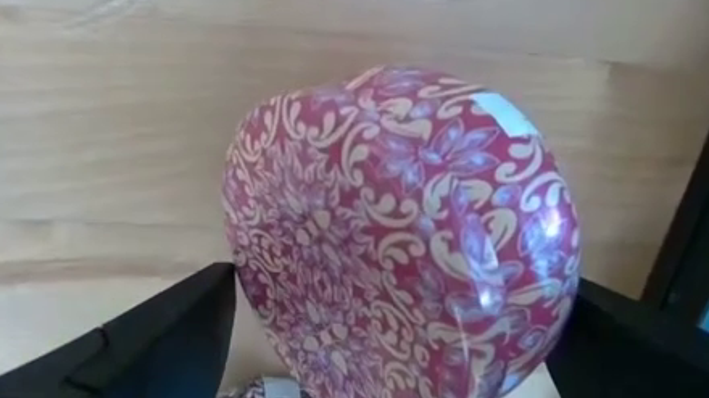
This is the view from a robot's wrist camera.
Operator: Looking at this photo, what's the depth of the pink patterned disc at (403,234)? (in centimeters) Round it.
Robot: 8 centimeters
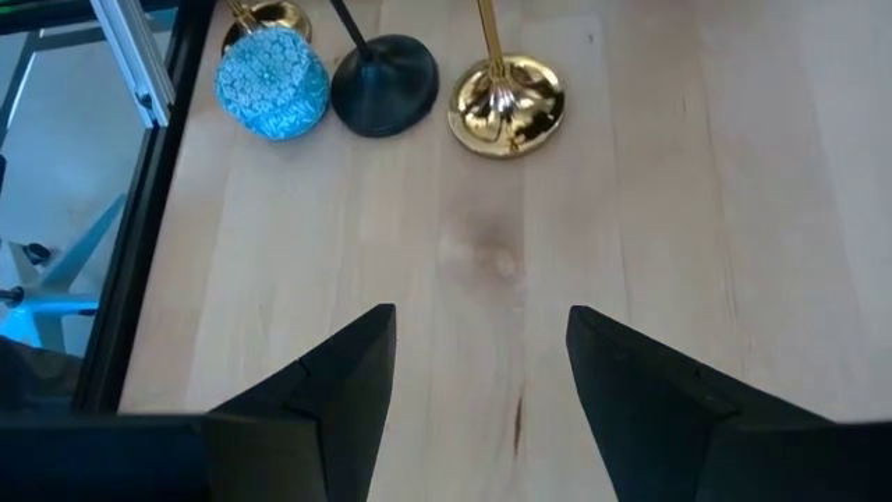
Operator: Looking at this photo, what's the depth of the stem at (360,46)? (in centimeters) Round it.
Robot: 25 centimeters
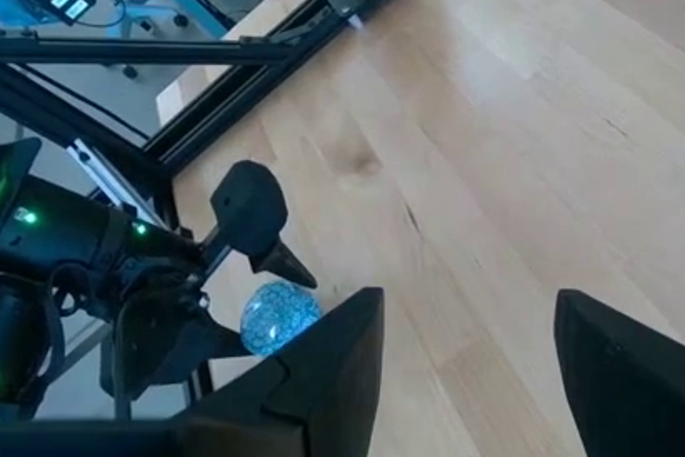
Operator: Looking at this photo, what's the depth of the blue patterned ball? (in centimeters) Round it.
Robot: 39 centimeters
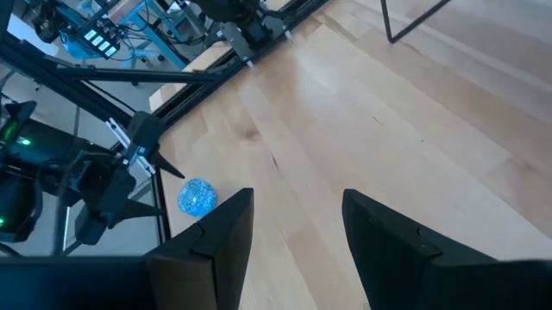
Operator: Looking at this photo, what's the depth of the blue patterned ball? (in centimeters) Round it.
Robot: 46 centimeters
